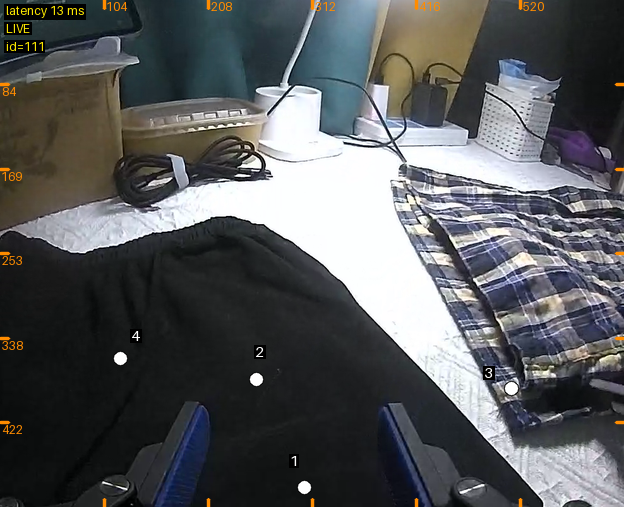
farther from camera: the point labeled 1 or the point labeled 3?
point labeled 3

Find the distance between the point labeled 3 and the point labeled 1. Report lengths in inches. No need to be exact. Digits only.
5

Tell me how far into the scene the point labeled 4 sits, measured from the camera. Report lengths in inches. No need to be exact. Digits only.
7

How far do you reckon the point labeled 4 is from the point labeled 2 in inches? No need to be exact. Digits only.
3

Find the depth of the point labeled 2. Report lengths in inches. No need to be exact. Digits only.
7

